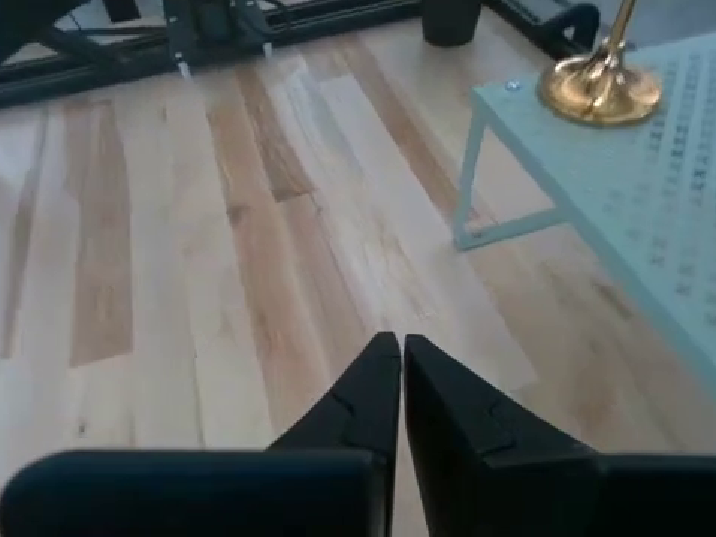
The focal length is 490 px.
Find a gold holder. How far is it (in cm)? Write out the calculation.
Location: (601, 93)
Edges: (592, 53), (648, 115)
Size in the image = sqrt((648 - 592)^2 + (115 - 53)^2) = 84 px
Real size ≈ 4.5 cm
Distance = focal length * real size / size in the image = 490 * 4.5 / 84 = 26.2 cm
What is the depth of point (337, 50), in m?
0.60
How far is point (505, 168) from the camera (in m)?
0.44
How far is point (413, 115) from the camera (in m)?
0.50
